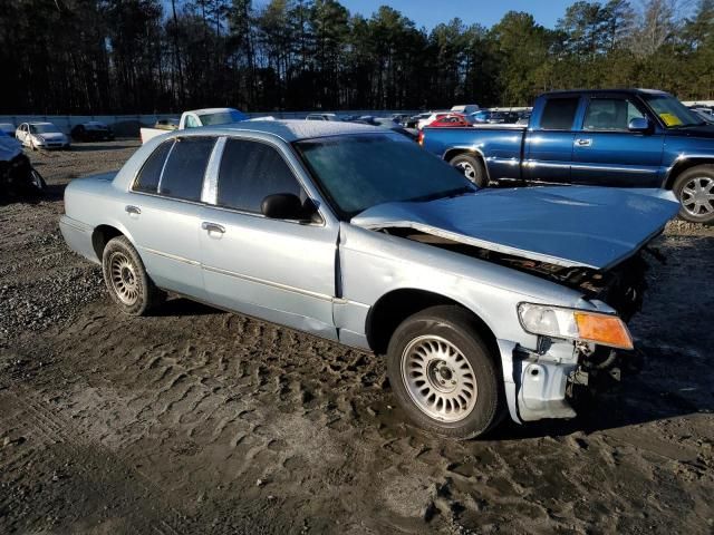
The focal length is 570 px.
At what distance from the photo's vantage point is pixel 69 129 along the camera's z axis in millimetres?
38562

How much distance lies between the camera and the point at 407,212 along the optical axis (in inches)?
129

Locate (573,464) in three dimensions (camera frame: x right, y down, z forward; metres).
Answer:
(1.10, 1.00, 2.90)

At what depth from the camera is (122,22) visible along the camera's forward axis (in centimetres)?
6153

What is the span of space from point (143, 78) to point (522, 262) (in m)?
69.7

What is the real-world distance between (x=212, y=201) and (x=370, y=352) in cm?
163

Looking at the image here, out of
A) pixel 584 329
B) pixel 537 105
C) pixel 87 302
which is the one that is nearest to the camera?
pixel 584 329

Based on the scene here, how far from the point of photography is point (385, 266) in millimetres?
3199

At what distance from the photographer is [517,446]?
3064 mm

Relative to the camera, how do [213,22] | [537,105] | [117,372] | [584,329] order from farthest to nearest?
[213,22] → [537,105] → [117,372] → [584,329]

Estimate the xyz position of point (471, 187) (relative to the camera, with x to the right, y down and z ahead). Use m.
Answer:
(0.87, -0.61, 4.35)

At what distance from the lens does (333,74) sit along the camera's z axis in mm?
78875

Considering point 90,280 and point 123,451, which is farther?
point 90,280

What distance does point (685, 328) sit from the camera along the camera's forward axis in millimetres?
4512

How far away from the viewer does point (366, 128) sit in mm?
4461

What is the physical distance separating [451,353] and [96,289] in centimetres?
430

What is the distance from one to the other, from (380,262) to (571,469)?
4.73ft

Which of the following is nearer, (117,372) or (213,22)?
(117,372)

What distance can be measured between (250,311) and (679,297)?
3.83 meters

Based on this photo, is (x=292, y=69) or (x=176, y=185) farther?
(x=292, y=69)

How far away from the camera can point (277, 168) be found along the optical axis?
12.4 ft

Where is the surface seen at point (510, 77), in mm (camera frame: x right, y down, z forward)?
(19821, -24578, 74062)

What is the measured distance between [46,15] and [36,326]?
60.0m
